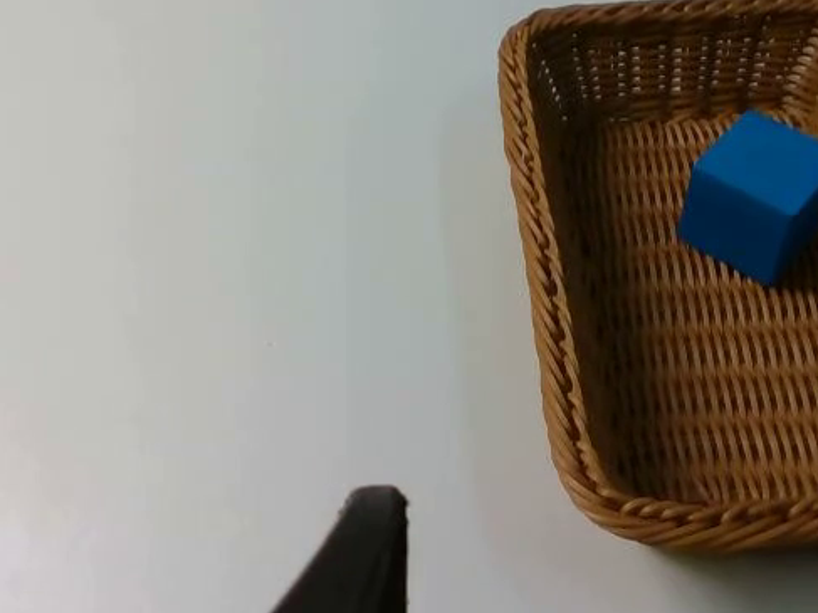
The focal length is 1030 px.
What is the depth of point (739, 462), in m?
0.436
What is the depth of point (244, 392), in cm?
47.7
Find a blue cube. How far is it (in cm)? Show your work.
Location: (758, 195)
Edges: (723, 261), (789, 128)
Apparent span = √((789 − 723)² + (261 − 128)²) = 148 px
Physical span ≈ 6.8 cm
Depth = focal length × physical span / apparent span = 1030 × 6.8 / 148 = 47.3 cm
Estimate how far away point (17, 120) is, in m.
0.607
